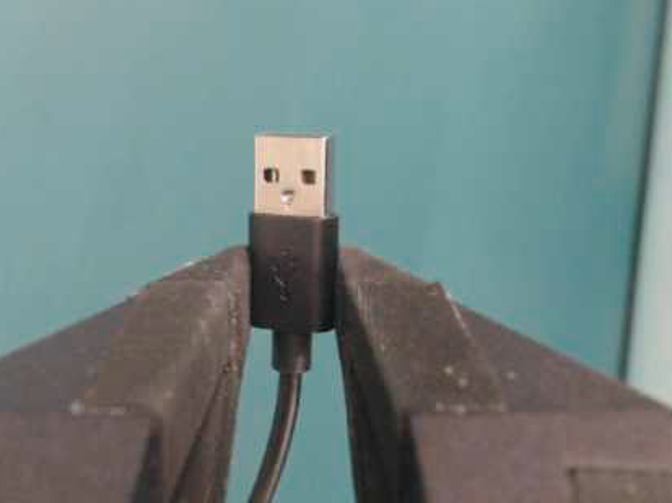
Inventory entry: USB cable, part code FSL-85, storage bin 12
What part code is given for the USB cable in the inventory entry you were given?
FSL-85
What's the depth of the USB at x=293, y=227 in this frame?
Around 0.156 m.
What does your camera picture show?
It shows a black USB plug with a silver metal tip held upright between two dark gripper fingers against a teal background.
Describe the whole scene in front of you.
My two dark gripper fingers are closed around the black housing of a USB plug, with its silver metal end pointing up. A black cable hangs down from the plug between the fingers. The background is a plain, blurry teal surface with a darker vertical line and a paler strip near the right edge.
distance camera pixel x=130, y=176
Around 0.295 m.
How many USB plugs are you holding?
I am holding one USB plug.
